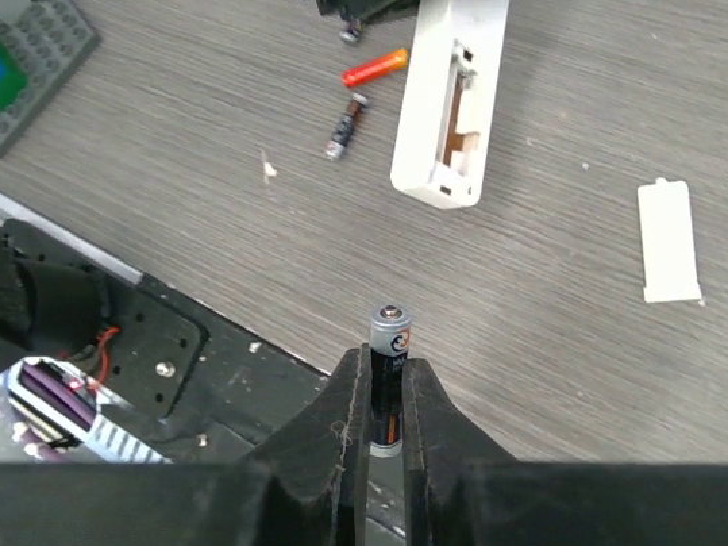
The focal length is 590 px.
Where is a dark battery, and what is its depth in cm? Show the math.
Position in the image: (346, 127)
Endpoints: (330, 159), (361, 96)
Span in the image = sqrt((361 - 330)^2 + (159 - 96)^2) = 70 px
Actual span: about 4.3 cm
Distance = focal length * actual span / span in the image = 590 * 4.3 / 70 = 36.2 cm
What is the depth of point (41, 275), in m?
0.353
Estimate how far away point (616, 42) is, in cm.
32.1
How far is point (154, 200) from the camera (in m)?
0.409
